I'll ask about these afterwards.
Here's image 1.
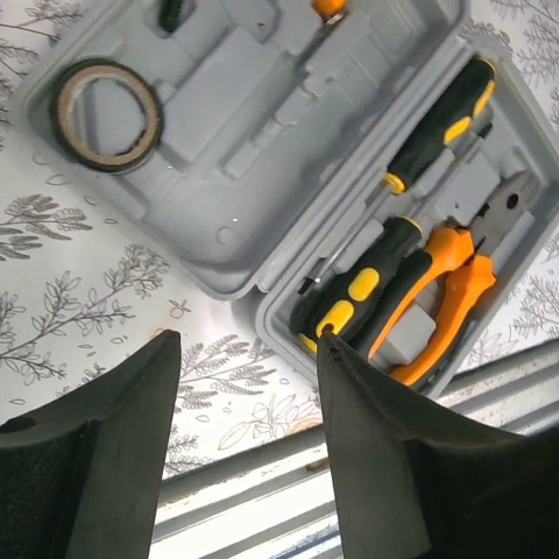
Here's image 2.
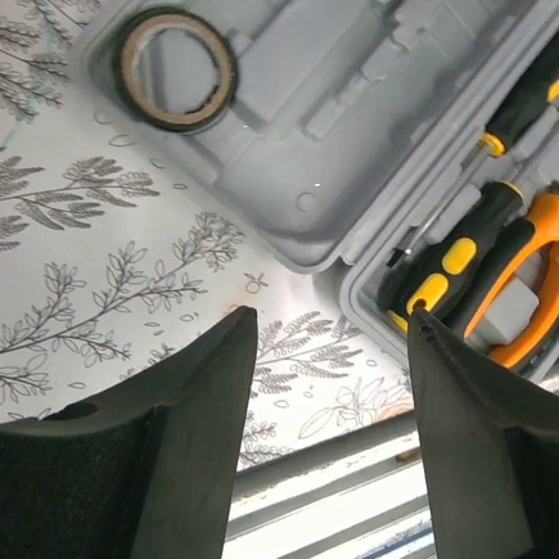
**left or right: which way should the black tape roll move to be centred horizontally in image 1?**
Right

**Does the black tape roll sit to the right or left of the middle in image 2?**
Left

